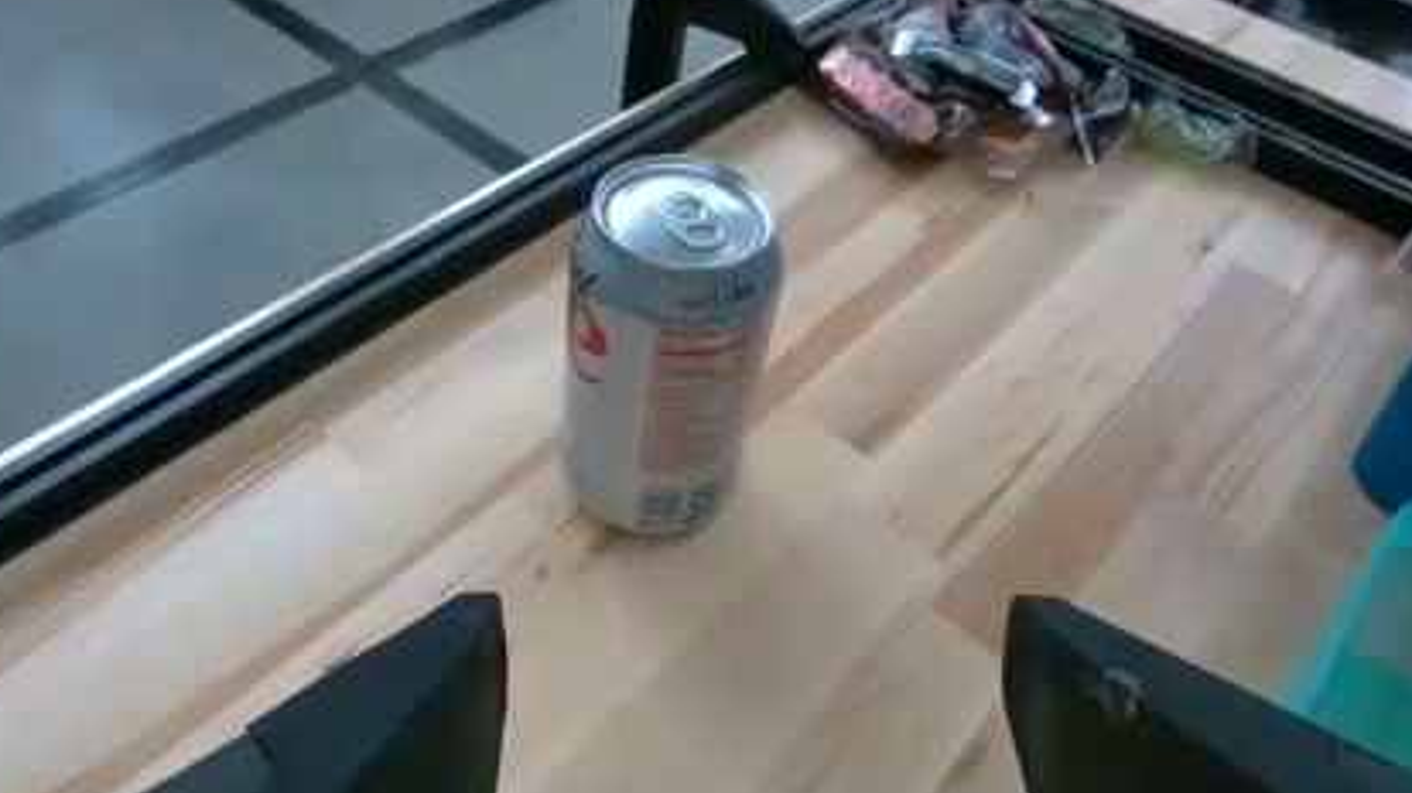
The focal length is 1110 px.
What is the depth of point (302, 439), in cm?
41.5
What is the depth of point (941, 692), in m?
0.372
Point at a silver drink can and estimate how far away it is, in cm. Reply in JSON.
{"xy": [668, 343], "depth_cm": 32.6}
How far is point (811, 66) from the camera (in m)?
0.605
